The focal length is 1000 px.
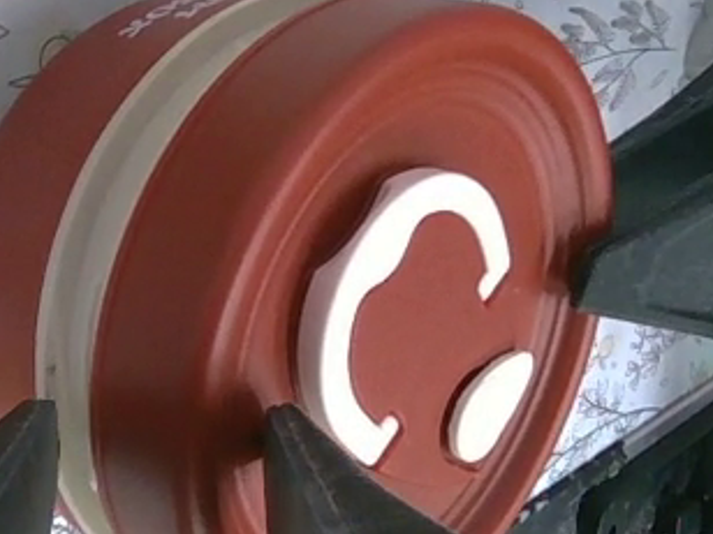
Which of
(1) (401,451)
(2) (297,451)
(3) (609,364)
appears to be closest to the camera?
(2) (297,451)

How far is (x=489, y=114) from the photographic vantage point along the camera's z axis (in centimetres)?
16.8

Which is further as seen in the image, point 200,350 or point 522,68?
point 522,68

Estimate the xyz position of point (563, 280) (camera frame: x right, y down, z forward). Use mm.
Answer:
(38, 3, 200)

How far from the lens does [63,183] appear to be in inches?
6.00

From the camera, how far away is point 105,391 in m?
0.14

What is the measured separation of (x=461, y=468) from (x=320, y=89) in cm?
8.0

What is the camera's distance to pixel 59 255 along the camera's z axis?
0.15m

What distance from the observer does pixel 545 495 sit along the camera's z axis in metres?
0.37

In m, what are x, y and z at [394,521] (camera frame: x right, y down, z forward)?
(0.003, 0.025, 0.098)

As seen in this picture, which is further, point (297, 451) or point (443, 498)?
point (443, 498)

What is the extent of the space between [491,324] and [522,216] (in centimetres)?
2.0

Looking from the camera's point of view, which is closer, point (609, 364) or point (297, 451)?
point (297, 451)

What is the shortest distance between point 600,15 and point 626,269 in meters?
0.15

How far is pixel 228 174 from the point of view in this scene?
0.14 meters

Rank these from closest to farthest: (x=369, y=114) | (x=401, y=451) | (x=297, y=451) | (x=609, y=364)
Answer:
(x=297, y=451) → (x=369, y=114) → (x=401, y=451) → (x=609, y=364)

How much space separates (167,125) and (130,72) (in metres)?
0.02

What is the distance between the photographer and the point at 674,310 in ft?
0.68

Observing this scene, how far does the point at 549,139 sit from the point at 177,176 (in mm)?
73

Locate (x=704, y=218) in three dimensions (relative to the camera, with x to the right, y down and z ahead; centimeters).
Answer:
(6.3, -0.9, 20.0)

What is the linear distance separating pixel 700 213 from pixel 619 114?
0.15 meters

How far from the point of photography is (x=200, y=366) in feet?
0.44

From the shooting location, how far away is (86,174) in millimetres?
149
